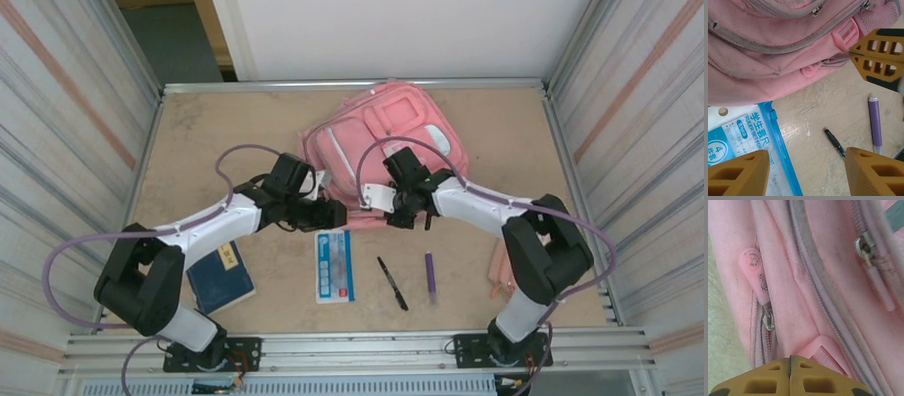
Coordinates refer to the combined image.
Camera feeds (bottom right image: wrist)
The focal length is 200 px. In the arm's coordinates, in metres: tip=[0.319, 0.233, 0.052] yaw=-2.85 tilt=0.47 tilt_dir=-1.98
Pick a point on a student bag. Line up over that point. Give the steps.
Student bag: pixel (829, 253)
Spot straight below the gripper: (783, 354)
Error right in the picture ≈ 0.021 m
Error up in the picture ≈ 0.054 m
Picture right, in the arm's axes = (cos(yaw), sin(yaw)) = (cos(-2.85), sin(-2.85)) = (-0.958, -0.287)
Picture up, in the arm's axes = (-sin(yaw), cos(yaw)) = (0.287, -0.958)
Move = error right * picture right + error up * picture up = 0.021 * (-0.958, -0.287) + 0.054 * (0.287, -0.958) = (-0.005, -0.058) m
New position = tip + move = (0.319, 0.233) + (-0.005, -0.058) = (0.314, 0.175) m
Length of the move = sqrt((-0.005)^2 + (-0.058)^2) = 0.058 m
Lined up to begin with (within 0.02 m)? 0.058 >= 0.02, so no
